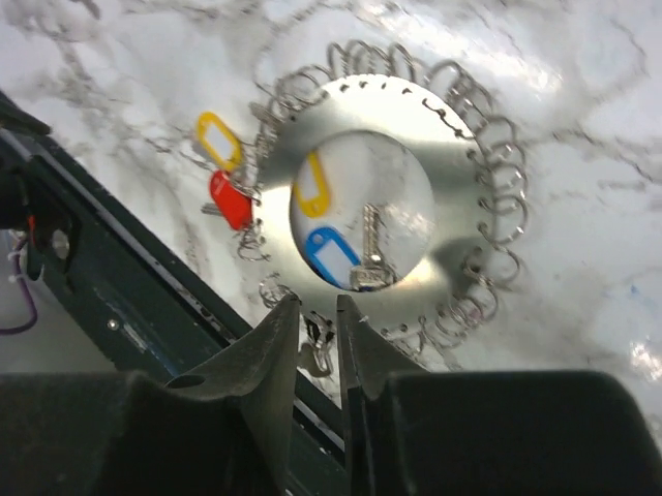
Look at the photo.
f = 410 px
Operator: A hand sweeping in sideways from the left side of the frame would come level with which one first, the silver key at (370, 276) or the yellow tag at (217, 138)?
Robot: The yellow tag.
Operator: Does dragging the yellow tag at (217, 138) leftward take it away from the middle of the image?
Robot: Yes.
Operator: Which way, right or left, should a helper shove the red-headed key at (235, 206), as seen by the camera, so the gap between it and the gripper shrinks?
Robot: Right.
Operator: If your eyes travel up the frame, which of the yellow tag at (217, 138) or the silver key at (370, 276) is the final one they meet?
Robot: The yellow tag.
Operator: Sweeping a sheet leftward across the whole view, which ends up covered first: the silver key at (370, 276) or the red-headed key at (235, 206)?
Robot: The silver key.
